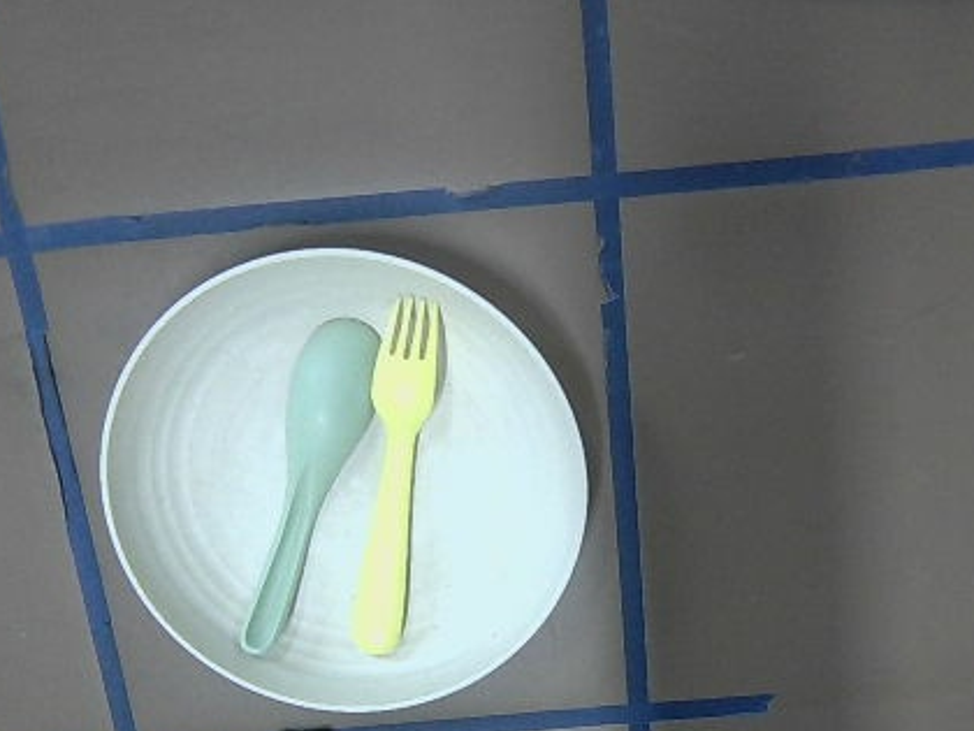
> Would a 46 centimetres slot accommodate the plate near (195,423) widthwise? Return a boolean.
True
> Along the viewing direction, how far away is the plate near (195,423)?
Roughly 45.8 centimetres from the viewpoint.
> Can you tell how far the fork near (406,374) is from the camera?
About 43.8 centimetres from the camera.
